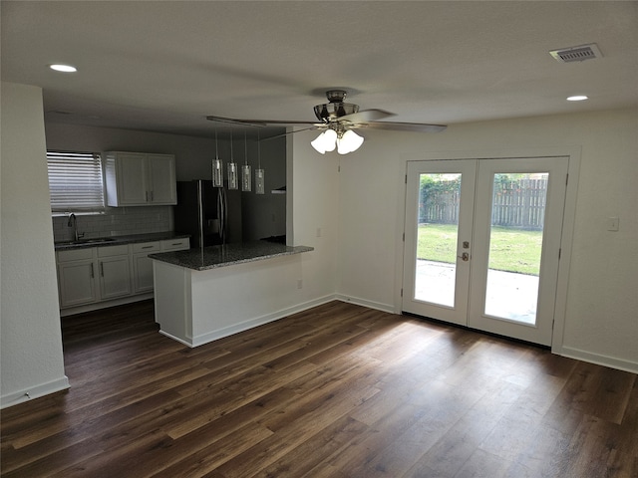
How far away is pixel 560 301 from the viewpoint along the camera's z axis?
158 inches

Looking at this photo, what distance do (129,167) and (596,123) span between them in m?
5.38

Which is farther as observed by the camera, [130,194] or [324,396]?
[130,194]

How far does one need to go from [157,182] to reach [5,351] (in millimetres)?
3274

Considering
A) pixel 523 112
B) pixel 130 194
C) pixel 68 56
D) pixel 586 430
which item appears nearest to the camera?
pixel 68 56

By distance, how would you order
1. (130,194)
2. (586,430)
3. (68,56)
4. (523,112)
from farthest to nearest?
(130,194)
(523,112)
(586,430)
(68,56)

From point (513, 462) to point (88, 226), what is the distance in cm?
542

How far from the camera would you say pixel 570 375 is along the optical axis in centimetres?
358

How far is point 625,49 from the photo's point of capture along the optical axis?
2008 mm

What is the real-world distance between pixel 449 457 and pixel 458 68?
2349 millimetres

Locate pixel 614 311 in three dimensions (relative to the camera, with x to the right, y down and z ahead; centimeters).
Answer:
(272, 67, 373)

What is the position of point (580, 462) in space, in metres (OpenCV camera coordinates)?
(1.59, 1.36, 2.46)

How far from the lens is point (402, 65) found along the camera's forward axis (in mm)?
2303

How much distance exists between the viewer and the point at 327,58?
218 cm

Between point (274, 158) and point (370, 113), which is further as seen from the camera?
point (274, 158)

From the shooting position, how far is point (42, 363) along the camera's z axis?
3.13 metres

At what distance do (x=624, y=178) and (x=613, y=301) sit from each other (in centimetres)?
112

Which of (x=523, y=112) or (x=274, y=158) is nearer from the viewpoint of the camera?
(x=523, y=112)

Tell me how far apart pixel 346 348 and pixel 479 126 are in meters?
2.74

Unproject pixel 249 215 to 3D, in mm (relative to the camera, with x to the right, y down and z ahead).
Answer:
(-1215, -411, 7098)

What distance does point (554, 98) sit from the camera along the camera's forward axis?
3119mm

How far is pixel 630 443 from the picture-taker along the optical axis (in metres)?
2.64

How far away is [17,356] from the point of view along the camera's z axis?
118 inches
